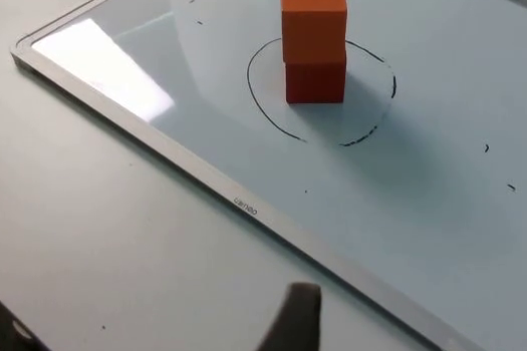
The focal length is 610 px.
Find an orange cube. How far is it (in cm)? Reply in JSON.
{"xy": [313, 14], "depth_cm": 45.6}
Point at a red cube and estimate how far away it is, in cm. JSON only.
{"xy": [315, 80], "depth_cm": 50.9}
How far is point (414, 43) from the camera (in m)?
0.594
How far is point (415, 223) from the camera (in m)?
0.457
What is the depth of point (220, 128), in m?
0.513
